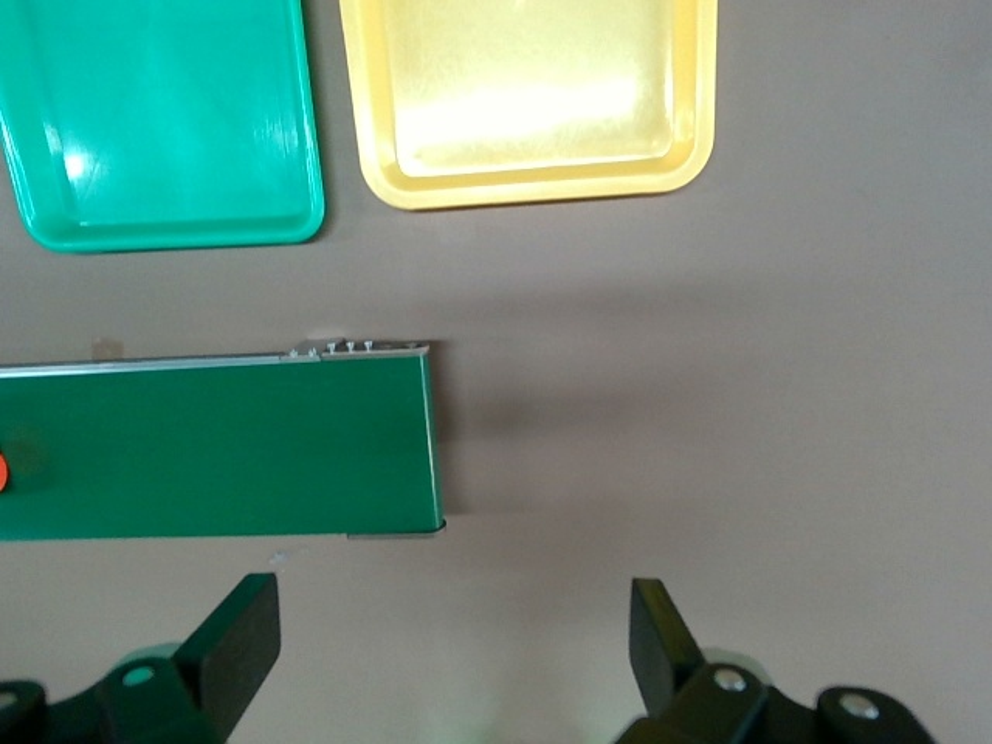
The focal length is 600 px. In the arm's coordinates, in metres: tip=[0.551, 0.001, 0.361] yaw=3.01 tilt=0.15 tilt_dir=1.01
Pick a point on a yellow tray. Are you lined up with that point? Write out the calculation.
Yellow tray: pixel (493, 101)
Spot straight below the gripper: (509, 338)
Gap right in the image ≈ -0.010 m
Gap up in the image ≈ 0.188 m
Image right, in the arm's axes = (cos(yaw), sin(yaw)) = (cos(3.01), sin(3.01)) = (-0.991, 0.131)
Image up, in the arm's axes = (-sin(yaw), cos(yaw)) = (-0.131, -0.991)
Move = gap right · image right + gap up · image up = -0.010 · (-0.991, 0.131) + 0.188 · (-0.131, -0.991) = (-0.015, -0.188) m
Target = tip + move = (0.551, 0.001) + (-0.015, -0.188) = (0.536, -0.187) m
Length of the move = √((-0.015)² + (-0.188)²) = 0.189 m
Lined up (within 0.02 m)? 0.189 ≥ 0.02, so no
